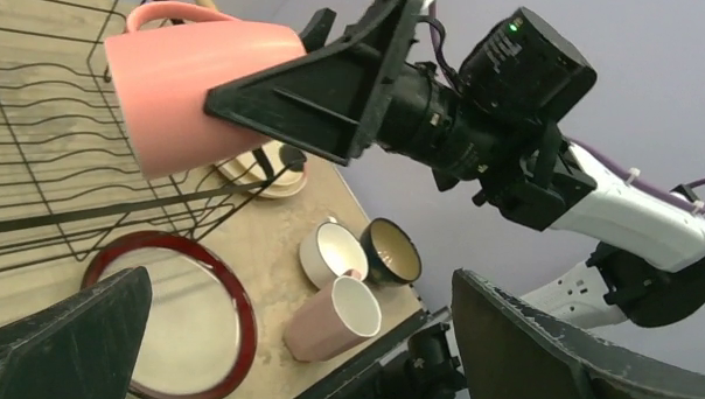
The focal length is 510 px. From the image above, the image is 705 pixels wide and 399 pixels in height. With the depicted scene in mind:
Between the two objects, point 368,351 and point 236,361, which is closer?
point 236,361

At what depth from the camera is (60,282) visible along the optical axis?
490 mm

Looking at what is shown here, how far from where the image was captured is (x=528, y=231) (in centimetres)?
89.0

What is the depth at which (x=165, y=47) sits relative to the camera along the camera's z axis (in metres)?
0.25

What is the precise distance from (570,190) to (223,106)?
26.9 centimetres

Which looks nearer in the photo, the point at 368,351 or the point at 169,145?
the point at 169,145

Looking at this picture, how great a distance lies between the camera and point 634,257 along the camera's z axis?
0.52 metres

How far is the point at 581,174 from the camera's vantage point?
39.2 centimetres

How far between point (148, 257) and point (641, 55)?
748 mm

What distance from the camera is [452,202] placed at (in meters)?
0.96

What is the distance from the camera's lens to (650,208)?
0.44 metres

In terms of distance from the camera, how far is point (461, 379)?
622mm

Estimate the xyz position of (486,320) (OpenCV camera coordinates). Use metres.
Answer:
(0.031, 0.028, 0.119)

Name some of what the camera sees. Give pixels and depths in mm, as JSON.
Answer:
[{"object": "dark bowl", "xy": [390, 250], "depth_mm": 868}, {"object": "white mug", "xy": [334, 252], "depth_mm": 773}]

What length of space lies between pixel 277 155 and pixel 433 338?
0.40 metres

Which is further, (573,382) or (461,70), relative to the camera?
(461,70)

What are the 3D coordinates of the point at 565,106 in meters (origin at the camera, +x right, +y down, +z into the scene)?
(0.142, -0.062, 0.344)

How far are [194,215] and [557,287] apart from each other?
0.46 meters
